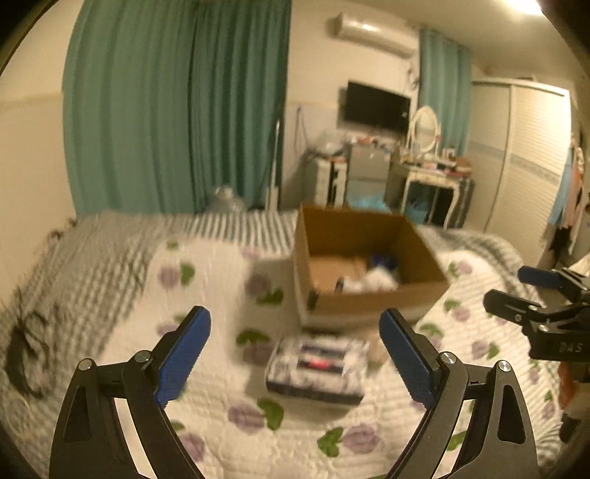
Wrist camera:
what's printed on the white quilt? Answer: It has purple flowers with green leaves on it.
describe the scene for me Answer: A bedroom seen over a bed, with an open cardboard box and a wrapped pack lying on the bedding between dark gripper jaws. Behind it are long curtains, a wall-mounted TV, an air conditioner, a small vanity with a mirror and a white wardrobe. Another gripper is partly visible at the right edge.
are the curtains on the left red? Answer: No, they're teal green.
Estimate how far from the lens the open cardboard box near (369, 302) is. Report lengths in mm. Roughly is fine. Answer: 257 millimeters
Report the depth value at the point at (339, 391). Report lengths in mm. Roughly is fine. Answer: 201 millimeters
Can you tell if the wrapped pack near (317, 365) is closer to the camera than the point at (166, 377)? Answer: No
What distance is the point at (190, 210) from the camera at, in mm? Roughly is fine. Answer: 2004 millimeters
